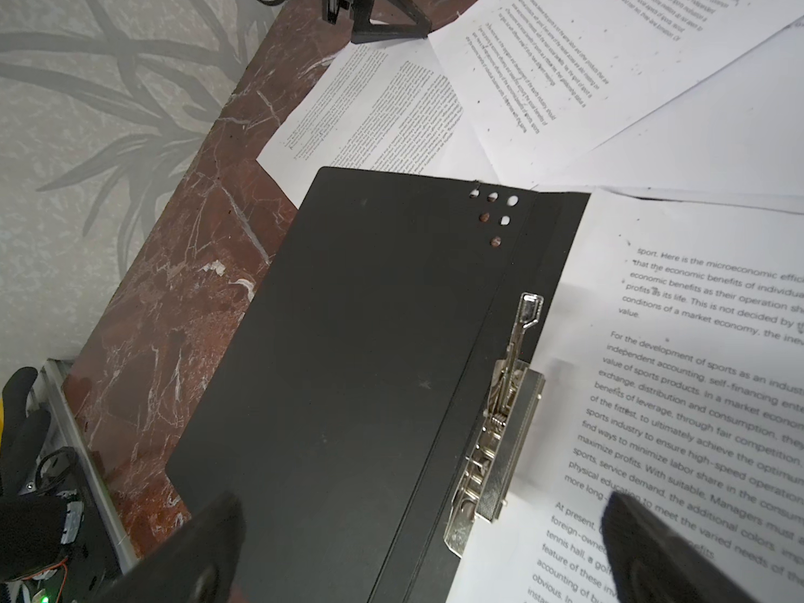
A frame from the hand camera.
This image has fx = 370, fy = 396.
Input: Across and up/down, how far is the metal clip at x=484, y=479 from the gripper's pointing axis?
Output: Move the gripper 3.3 cm right and 6.3 cm down.
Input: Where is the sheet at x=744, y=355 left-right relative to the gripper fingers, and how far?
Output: About 14.4 cm right.
